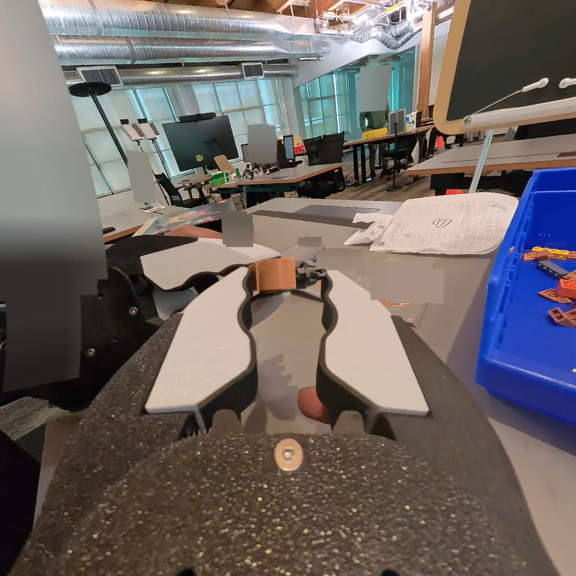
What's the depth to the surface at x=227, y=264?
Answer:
16.0 cm.
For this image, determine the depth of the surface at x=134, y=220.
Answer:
194.0 cm.
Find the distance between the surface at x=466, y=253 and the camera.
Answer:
34.5 cm.
